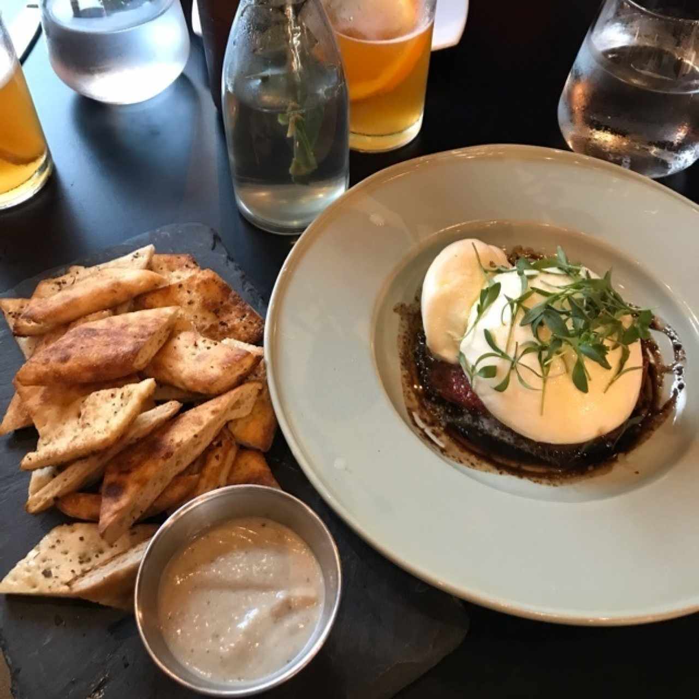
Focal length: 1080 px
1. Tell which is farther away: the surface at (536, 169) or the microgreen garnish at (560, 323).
The surface at (536, 169).
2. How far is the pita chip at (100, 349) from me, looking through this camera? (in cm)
47.3 cm.
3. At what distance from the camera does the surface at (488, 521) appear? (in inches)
17.5 in.
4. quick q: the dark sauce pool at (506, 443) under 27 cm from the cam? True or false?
False.
